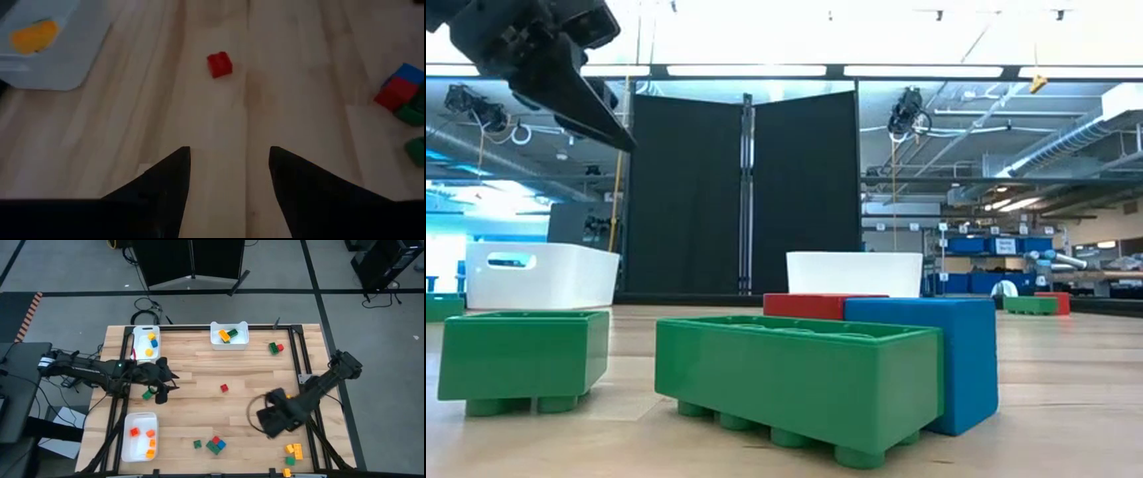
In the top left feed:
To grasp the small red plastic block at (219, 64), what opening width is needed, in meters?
Close to 0.036 m.
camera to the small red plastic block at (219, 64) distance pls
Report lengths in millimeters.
Around 325 mm.
